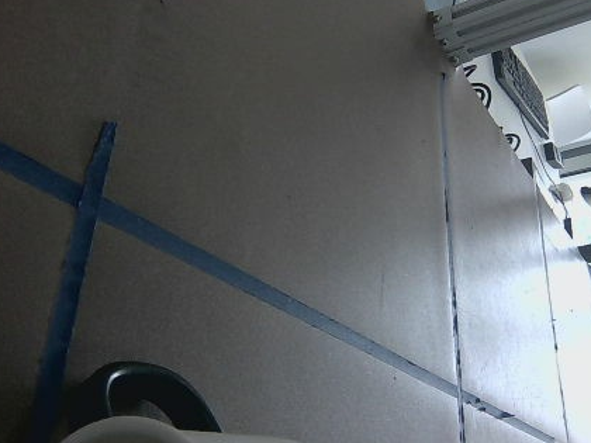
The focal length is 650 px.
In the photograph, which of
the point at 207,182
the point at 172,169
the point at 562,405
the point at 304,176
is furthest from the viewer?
the point at 562,405

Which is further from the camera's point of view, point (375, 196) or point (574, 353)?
point (574, 353)

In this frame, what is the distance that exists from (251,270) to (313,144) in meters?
0.117

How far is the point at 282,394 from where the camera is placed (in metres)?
0.345

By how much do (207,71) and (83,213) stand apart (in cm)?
12.1

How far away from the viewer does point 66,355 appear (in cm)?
24.1

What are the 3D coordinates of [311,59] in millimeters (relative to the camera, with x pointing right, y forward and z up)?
(11, 449, 112)

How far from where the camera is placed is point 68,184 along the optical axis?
256mm

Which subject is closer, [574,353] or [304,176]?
[304,176]

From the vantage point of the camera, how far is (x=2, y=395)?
0.217 m

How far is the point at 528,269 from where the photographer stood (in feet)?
2.772

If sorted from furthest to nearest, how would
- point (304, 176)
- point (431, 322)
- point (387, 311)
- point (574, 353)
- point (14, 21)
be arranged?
point (574, 353)
point (431, 322)
point (387, 311)
point (304, 176)
point (14, 21)

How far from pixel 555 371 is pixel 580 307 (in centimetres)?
27.7

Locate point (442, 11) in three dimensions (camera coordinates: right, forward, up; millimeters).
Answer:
(158, 692, 225)

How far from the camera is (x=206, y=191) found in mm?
325

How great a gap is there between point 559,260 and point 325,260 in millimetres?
736

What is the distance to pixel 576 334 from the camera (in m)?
1.023

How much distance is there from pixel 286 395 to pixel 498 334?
40.3 cm

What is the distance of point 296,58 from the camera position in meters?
0.430

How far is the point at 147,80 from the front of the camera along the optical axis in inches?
12.02

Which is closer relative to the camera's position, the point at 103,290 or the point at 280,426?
the point at 103,290

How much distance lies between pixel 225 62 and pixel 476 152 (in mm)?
463

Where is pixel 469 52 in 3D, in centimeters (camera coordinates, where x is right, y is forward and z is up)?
(19.0, 70.3, 18.4)
